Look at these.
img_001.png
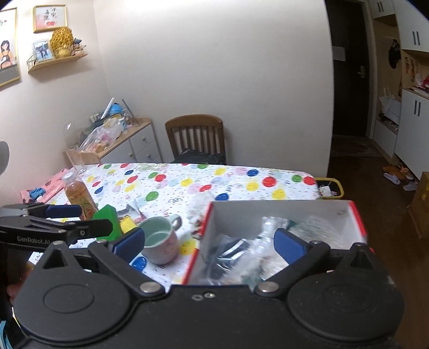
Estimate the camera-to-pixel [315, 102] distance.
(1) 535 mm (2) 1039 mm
2
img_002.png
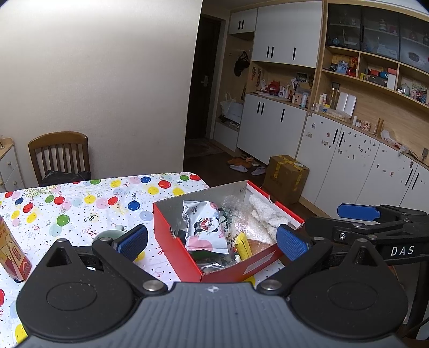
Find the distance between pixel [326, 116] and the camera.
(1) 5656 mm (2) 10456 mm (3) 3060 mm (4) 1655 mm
4
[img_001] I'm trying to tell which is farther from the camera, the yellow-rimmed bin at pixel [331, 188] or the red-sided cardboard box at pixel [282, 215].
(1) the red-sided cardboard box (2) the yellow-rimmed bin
2
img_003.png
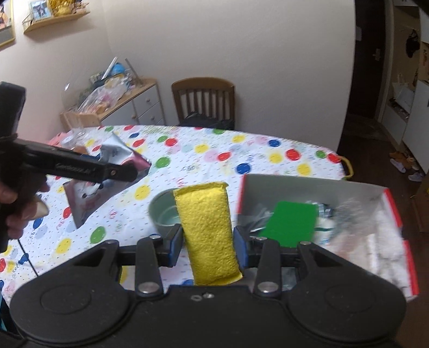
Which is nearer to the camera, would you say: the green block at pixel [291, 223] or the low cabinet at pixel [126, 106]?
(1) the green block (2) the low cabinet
1
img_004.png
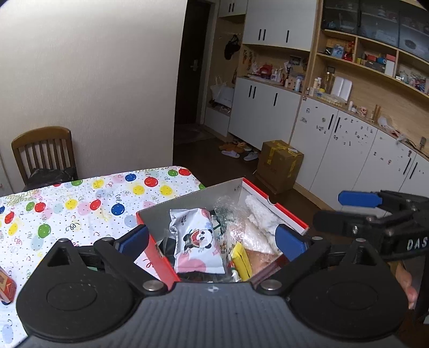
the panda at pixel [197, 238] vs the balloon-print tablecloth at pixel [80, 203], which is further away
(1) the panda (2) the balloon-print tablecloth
2
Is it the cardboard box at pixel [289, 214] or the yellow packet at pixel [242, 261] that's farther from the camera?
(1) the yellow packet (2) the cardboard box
2
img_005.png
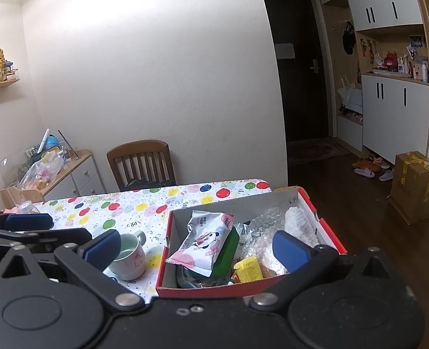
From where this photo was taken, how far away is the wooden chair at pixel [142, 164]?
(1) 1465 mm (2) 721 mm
1
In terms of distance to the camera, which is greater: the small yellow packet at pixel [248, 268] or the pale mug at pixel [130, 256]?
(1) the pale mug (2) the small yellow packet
1
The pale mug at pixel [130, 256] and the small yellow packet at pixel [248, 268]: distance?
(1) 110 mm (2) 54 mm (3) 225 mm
3
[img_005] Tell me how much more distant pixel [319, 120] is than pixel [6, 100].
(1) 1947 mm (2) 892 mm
1
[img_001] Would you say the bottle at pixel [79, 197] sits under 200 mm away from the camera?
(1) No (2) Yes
1
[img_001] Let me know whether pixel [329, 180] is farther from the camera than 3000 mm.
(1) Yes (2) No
2
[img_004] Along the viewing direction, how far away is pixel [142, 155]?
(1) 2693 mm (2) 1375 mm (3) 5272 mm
2
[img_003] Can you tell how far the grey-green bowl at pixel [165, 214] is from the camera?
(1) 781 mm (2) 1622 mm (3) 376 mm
3
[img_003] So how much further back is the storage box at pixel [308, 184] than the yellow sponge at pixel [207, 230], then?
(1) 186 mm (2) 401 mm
1
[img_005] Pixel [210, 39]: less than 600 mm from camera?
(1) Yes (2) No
2
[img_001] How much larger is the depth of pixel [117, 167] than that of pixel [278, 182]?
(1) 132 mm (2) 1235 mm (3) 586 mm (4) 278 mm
4
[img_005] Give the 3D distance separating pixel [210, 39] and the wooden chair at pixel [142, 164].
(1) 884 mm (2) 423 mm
1
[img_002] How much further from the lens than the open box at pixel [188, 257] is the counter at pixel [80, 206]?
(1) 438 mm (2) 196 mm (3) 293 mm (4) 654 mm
2
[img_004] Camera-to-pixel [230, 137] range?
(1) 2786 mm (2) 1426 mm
1
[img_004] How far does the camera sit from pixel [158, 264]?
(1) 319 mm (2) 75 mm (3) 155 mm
1
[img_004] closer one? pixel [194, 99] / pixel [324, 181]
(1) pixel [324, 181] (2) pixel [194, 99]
1
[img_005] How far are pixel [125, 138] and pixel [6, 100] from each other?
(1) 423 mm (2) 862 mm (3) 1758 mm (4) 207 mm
2
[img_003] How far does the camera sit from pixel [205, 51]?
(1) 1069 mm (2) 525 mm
1
